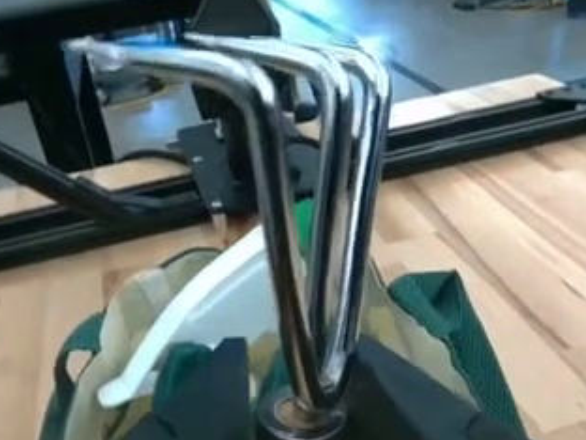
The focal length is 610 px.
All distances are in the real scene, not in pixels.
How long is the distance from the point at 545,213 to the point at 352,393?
18.27 inches

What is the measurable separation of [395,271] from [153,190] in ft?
0.816

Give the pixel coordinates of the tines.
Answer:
[228,74]

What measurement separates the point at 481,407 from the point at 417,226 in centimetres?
34.3

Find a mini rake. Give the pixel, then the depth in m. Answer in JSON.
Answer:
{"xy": [277, 198], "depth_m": 0.086}

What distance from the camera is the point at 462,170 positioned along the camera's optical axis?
591 mm

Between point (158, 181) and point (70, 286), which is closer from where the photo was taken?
point (70, 286)

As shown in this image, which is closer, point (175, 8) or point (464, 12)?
point (175, 8)

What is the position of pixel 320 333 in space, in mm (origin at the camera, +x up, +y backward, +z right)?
(-17, -90, 4)

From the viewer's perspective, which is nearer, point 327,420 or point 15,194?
point 327,420

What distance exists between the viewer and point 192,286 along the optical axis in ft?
0.653

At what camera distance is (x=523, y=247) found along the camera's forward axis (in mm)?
478

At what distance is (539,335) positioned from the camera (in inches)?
15.49

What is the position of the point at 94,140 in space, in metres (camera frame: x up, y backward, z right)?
(0.156, -1.175, -0.389)

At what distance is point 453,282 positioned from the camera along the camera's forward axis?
21.0cm

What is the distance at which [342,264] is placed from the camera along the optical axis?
8.9 cm

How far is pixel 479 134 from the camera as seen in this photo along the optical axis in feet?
2.023

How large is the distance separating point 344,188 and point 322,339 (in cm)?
2.2

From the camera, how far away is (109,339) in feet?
0.657
